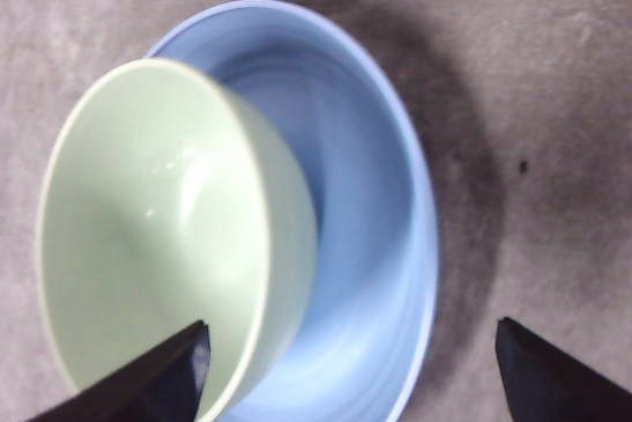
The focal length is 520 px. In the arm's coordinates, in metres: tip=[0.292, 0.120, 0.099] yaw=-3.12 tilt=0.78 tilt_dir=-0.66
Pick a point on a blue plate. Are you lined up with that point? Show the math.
Blue plate: at (407, 281)
Where the gripper would land, going straight down: (478, 312)
Error right in the picture: about -0.022 m
Error up in the picture: about 0.010 m
Picture right, in the arm's axes = (cos(yaw), sin(yaw)) = (cos(-3.12), sin(-3.12)) = (-1.000, -0.022)
Picture up, in the arm's axes = (-sin(yaw), cos(yaw)) = (0.022, -1.000)
Move = error right * picture right + error up * picture up = -0.022 * (-1.000, -0.022) + 0.010 * (0.022, -1.000) = (0.022, -0.010) m
Target = tip + move = (0.292, 0.120) + (0.022, -0.010) = (0.314, 0.110) m
Distance to move = sqrt(0.022^2 + (-0.010)^2) = 0.024 m
Lined up (within 0.02 m)? 0.024 >= 0.02, so no
